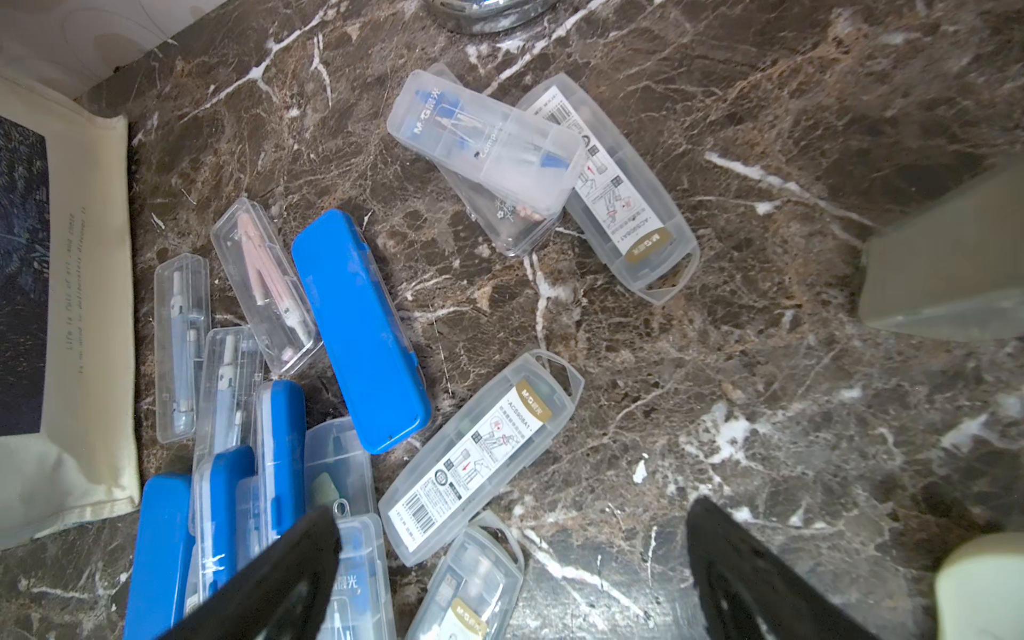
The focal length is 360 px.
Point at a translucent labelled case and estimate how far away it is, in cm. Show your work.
Position in the image: (183, 274)
Endpoints: (182, 254), (182, 438)
Span in the image = 438 − 254 = 184 px
Physical span ≈ 13.9 cm
Distance from the camera = focal length × physical span ÷ span in the image = 360 × 13.9 ÷ 184 = 27.2 cm
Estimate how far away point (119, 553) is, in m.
0.294
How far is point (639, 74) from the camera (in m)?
0.217
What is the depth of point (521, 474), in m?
0.207
